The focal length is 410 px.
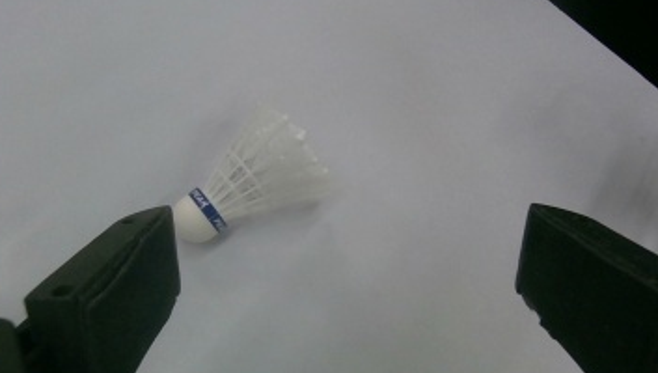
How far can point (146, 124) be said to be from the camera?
0.235 meters

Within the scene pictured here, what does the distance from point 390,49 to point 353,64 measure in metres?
0.041

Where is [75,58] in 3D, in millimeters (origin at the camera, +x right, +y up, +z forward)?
(-154, 77, 238)

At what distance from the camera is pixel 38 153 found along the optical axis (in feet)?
0.681

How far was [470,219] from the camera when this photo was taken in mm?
279

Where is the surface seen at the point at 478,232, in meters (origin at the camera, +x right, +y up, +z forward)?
(0.100, -0.031, 0.277)

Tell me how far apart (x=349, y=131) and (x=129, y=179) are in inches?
5.63

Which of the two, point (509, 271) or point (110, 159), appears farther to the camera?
point (509, 271)

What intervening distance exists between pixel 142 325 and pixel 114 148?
178 millimetres

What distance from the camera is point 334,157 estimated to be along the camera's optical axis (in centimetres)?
26.6

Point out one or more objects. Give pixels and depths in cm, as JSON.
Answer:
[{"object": "white shuttlecock", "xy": [252, 187], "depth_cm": 20.1}]

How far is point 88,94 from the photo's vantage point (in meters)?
0.231

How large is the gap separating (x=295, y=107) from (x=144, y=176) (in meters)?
0.108

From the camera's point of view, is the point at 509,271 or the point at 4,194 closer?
the point at 4,194

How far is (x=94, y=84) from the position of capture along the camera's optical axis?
0.235m

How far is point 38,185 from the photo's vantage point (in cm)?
20.1

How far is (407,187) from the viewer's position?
0.274m

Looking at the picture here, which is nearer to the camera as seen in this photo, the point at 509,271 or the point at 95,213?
the point at 95,213
